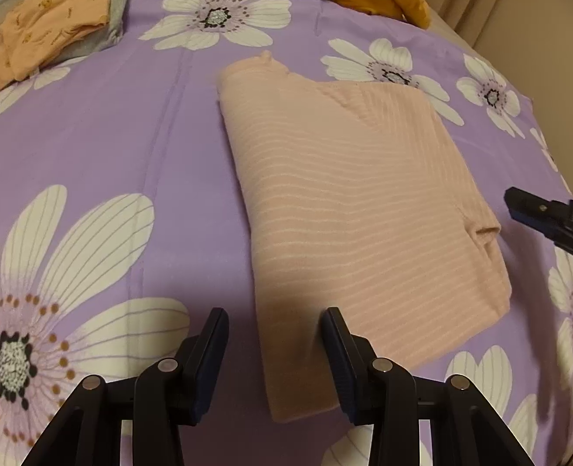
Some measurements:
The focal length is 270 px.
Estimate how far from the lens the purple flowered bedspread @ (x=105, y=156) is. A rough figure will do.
17 centimeters
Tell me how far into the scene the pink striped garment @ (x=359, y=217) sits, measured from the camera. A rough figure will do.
15 centimeters
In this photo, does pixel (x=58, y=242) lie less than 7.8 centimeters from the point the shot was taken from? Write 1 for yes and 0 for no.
0
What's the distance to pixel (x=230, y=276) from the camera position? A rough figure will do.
14 centimeters
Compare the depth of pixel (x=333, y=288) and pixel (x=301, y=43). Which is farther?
Pixel (x=301, y=43)
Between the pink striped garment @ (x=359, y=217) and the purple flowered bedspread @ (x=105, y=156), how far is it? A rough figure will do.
19 centimeters
